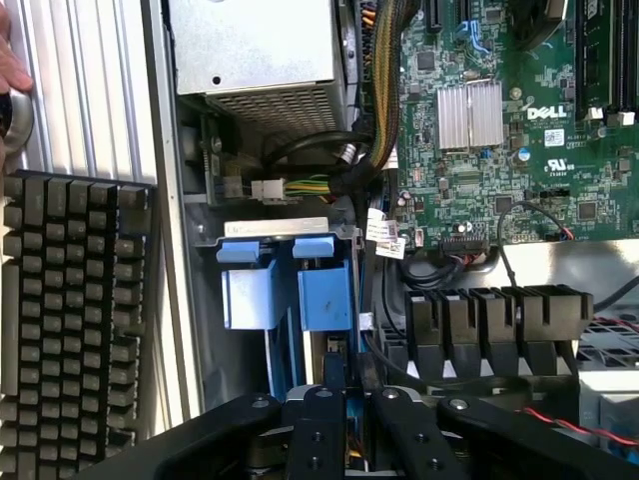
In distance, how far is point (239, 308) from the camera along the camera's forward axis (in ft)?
0.560

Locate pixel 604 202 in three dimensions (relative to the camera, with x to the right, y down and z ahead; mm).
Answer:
(206, -30, 281)

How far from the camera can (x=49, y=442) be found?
34.0 centimetres

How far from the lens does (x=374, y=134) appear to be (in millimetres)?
222

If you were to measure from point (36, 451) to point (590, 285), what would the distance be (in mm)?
483

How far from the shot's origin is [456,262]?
28.9cm

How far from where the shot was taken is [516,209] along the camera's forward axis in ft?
0.942

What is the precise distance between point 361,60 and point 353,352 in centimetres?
20.4

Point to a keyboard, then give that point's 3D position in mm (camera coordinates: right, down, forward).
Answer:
(70,320), at (-205, 63, 321)

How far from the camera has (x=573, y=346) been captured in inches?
8.69

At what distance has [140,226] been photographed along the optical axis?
0.322 m

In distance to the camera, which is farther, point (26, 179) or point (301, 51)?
point (26, 179)

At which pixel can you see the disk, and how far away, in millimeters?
(325, 300), 167 millimeters

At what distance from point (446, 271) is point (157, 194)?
0.785ft

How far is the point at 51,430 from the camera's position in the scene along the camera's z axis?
336 millimetres

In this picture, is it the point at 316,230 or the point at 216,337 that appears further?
the point at 216,337

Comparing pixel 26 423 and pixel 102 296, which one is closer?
pixel 102 296

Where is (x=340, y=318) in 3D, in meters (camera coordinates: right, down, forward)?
(0.009, 0.031, 0.167)

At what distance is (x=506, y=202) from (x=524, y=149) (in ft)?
0.128
